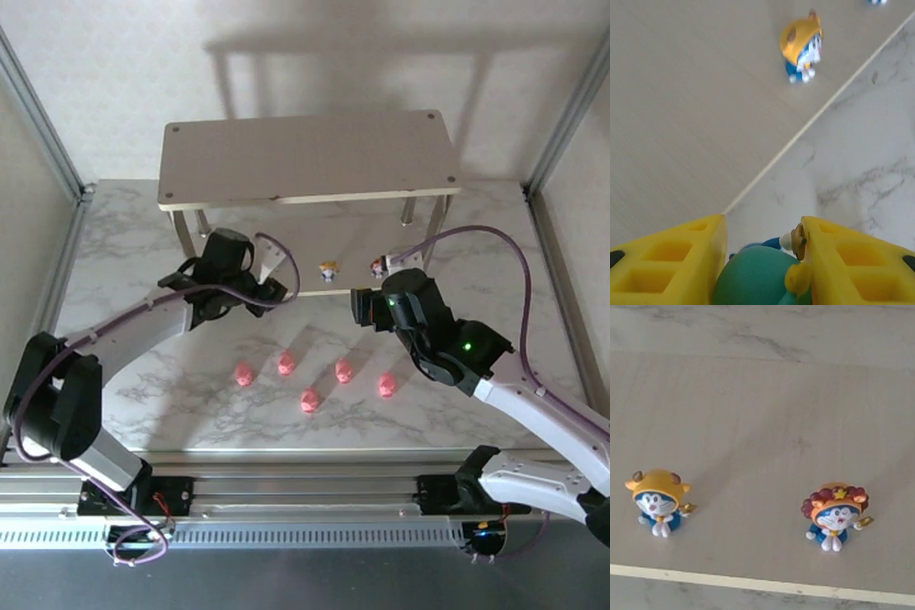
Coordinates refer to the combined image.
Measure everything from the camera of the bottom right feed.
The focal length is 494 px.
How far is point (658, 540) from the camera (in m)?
0.315
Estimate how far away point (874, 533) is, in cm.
31.3
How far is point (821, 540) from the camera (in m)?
0.306
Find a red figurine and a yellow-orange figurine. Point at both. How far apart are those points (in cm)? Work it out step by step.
Red figurine: pixel (835, 516), depth ≈ 27.9 cm
Yellow-orange figurine: pixel (658, 500), depth ≈ 28.8 cm
Gap across the image ≈ 10.3 cm
Depth gap = 28.8 − 27.9 = 0.9 cm
Total distance = √(gap across the image² + depth gap²) = √(10.3² + 0.9²) = 10.3 cm
